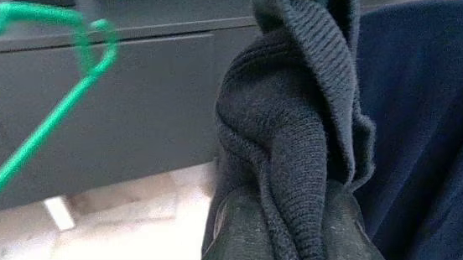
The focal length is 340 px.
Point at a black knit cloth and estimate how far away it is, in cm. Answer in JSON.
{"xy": [293, 130], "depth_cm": 7.3}
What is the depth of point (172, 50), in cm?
56.0
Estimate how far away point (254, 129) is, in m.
0.084
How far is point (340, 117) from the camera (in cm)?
7.3
